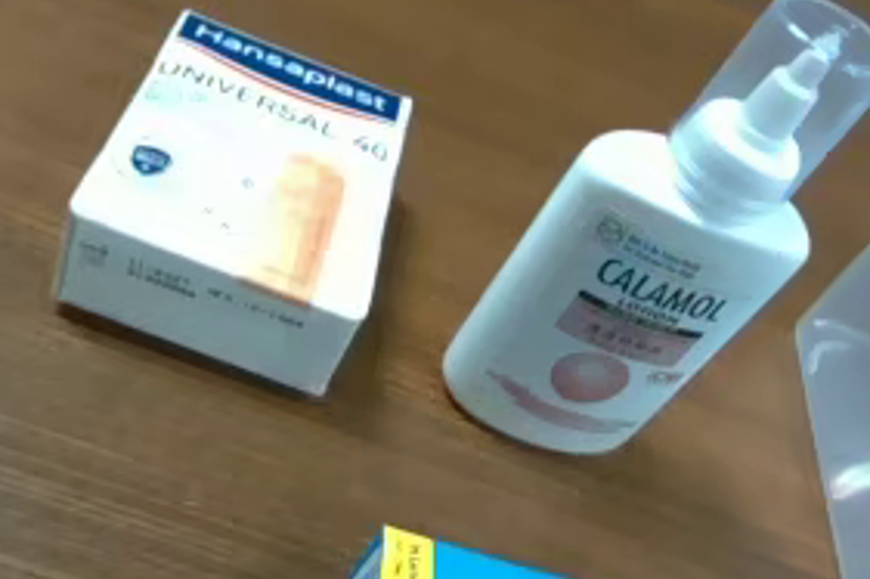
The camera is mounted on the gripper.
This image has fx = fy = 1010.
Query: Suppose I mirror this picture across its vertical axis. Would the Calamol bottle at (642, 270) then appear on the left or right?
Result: Left
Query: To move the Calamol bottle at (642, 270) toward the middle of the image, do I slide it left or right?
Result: Left
